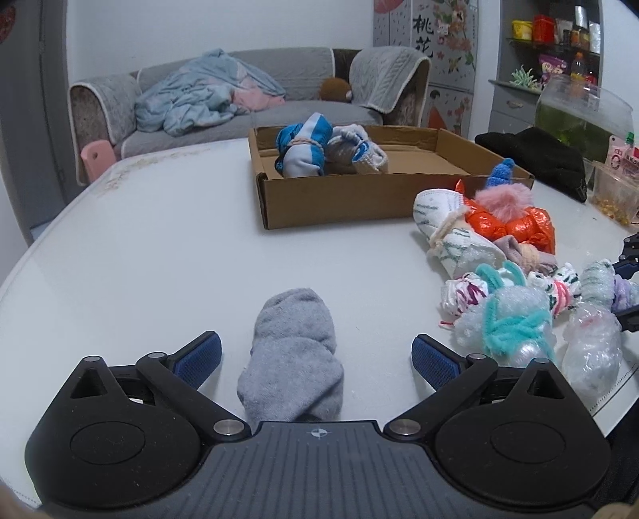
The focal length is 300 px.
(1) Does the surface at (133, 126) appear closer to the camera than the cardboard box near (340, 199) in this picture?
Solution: No.
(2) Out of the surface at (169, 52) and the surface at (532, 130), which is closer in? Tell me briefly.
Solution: The nearer one is the surface at (532, 130).
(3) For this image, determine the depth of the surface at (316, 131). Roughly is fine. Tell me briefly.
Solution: Close to 12 inches.
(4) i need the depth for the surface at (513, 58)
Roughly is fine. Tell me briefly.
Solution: Somewhere near 43 inches.
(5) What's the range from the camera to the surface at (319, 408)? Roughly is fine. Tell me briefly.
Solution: 4 inches from the camera.
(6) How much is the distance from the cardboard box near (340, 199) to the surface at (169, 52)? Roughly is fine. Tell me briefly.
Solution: Straight line: 72 inches.
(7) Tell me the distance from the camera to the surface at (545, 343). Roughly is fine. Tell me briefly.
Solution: I'd estimate 4 inches.
